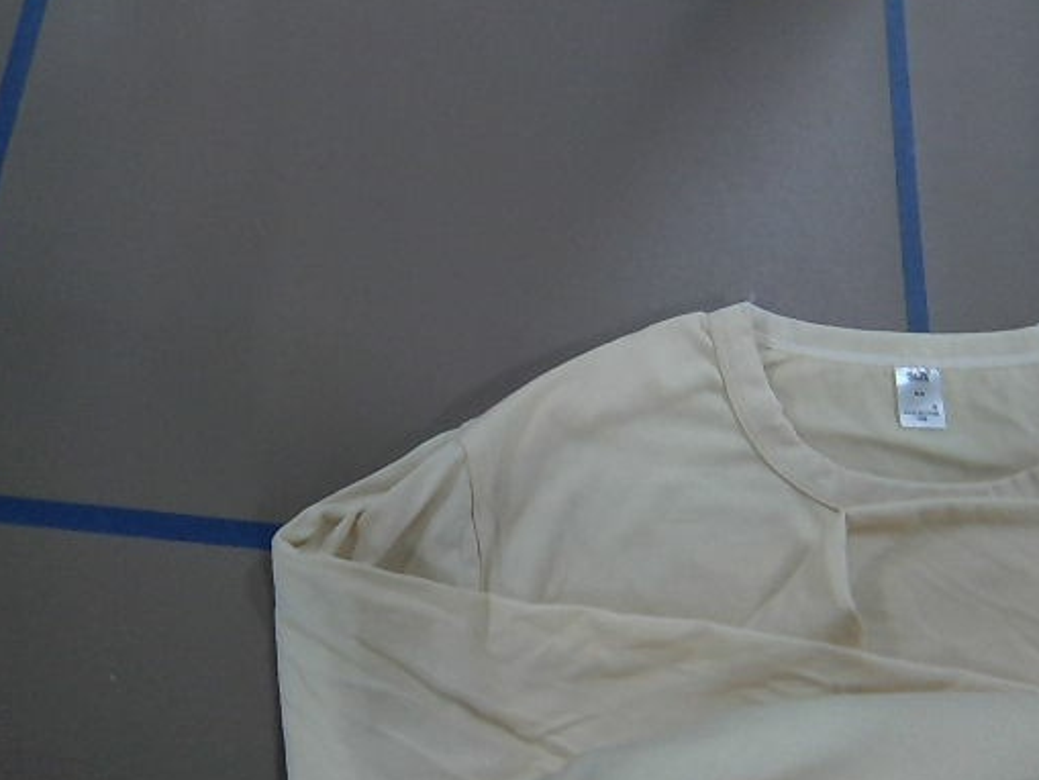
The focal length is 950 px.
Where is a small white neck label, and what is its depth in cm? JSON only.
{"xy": [921, 397], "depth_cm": 39.9}
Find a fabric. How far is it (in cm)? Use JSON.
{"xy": [688, 558], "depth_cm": 36.9}
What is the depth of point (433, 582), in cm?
35.7
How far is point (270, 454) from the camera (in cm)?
36.7
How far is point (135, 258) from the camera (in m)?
0.386
